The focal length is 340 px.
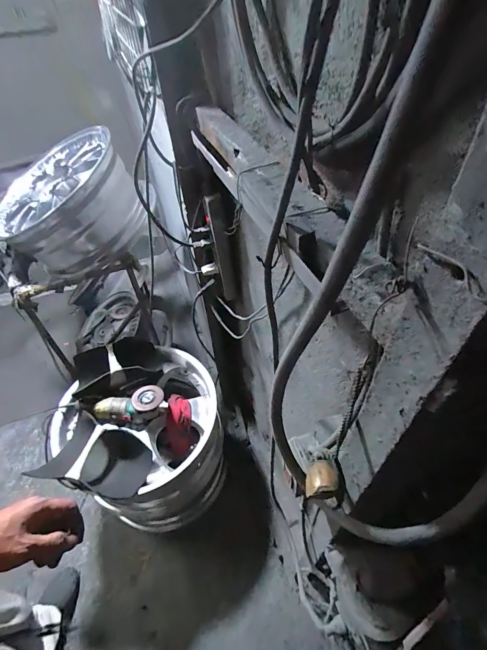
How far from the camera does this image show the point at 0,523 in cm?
38.2

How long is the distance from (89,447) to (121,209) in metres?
0.646

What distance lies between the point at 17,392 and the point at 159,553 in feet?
3.121

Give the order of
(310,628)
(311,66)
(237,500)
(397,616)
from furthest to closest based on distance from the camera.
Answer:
(237,500) > (310,628) > (397,616) > (311,66)

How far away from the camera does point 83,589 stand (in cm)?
102.5

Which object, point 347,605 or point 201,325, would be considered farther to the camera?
point 201,325

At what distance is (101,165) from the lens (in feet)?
2.985

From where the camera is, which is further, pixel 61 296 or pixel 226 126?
pixel 61 296

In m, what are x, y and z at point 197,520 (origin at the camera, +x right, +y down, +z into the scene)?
(-0.156, 0.658, 1.142)

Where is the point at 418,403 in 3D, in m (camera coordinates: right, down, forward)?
(0.125, 0.056, 0.242)

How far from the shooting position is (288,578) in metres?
1.021

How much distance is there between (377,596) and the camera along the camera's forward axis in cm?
51.3

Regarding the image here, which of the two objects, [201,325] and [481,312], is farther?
[201,325]

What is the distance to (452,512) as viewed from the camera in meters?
0.298

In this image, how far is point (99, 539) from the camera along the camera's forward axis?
3.613 ft

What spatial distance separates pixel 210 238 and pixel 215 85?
31.0cm

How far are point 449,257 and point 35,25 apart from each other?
1.778 metres

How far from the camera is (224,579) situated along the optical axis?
3.435ft

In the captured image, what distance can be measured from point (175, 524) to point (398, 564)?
83.1 cm

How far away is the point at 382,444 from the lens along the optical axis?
31.3 centimetres

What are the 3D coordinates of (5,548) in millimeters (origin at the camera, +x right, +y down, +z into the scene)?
(-257, 241, 366)

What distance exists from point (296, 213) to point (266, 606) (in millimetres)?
1136

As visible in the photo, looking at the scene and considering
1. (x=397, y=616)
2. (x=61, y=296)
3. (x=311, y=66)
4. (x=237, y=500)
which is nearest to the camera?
(x=311, y=66)
